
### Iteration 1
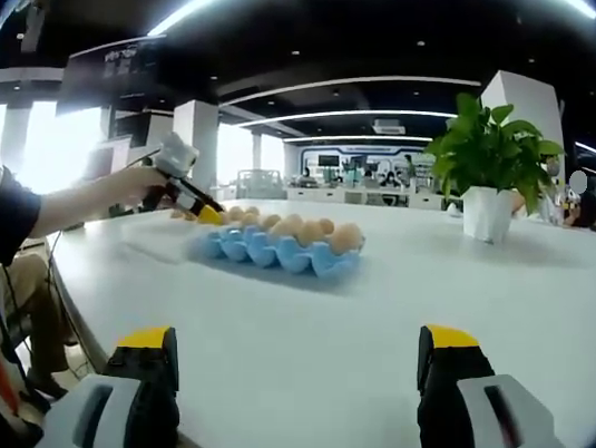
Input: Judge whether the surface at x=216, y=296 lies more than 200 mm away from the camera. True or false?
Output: True
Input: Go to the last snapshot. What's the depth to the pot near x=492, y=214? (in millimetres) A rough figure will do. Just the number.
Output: 419

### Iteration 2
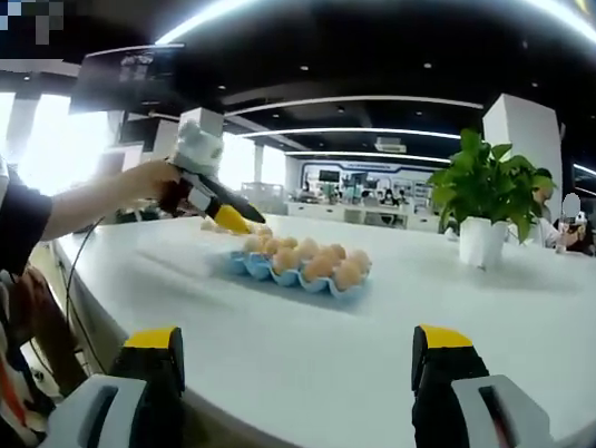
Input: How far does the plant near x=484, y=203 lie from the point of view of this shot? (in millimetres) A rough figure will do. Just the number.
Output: 426
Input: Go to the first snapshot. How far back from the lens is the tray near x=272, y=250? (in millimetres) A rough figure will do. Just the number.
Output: 307
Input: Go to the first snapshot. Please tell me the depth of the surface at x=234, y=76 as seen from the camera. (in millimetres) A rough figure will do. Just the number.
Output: 3213
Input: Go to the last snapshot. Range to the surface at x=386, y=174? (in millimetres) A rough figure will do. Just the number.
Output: 5496
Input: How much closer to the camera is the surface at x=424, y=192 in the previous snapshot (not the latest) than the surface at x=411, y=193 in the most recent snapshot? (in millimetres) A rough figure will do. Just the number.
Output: 2846
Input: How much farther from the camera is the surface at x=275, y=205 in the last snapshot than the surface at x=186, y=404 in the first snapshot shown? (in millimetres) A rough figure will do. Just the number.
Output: 2525
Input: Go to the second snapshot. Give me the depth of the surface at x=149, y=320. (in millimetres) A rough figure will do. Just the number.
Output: 211
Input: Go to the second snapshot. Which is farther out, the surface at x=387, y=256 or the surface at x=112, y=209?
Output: surface at x=387, y=256
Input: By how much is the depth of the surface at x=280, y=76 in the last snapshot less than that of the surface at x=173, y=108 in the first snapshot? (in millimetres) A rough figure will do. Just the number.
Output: 932
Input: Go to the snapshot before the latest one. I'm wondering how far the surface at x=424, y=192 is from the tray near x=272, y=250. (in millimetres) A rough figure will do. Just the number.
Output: 2764
